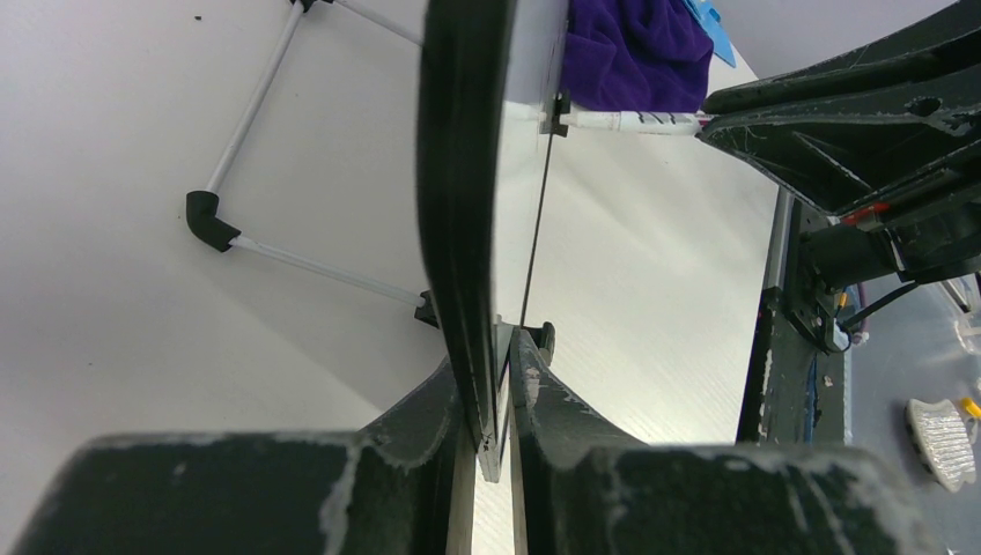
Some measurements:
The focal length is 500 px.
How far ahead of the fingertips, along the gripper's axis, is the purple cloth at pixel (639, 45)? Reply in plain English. Roughly 335 millimetres ahead of the tips.
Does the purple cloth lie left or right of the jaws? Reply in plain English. Right, no doubt.
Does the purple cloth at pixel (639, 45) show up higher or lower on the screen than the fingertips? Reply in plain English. The purple cloth at pixel (639, 45) is higher in the image.
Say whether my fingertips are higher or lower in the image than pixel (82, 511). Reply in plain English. The fingertips are higher in the image.
